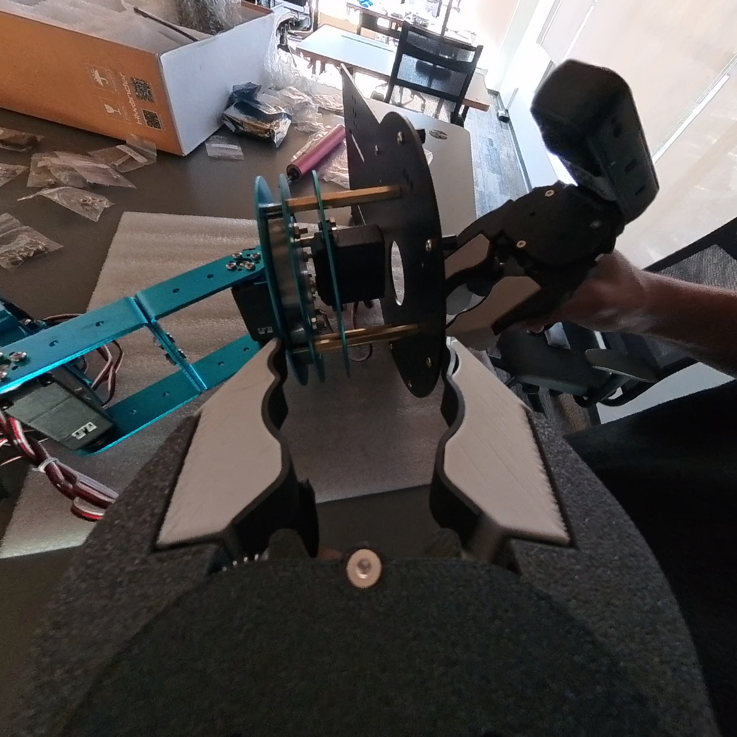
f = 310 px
Prompt: What's the camera depth reading for the purple cylinder at pixel 317,153?
Response: 15.7 inches

Prompt: Please identify which of the grey foam sheet at pixel 167,247 and the teal discs at pixel 295,279 is nearest the camera.
Response: the teal discs

Prompt: What's the depth to the black servo at pixel 351,269?
Response: 6.6 inches

Prompt: Quick one: depth of the open cardboard box at pixel 119,71?
Response: 11.8 inches

Prompt: How far is the grey foam sheet at pixel 167,247 located from the teal discs at pixel 295,279?
Response: 8.4 inches

Prompt: The point at 452,469 and the point at 538,265: how much farther off is the second one?
Response: 5.5 inches

Prompt: Of the point at 715,113 and the point at 161,192, which has the smaller depth?
Response: the point at 161,192

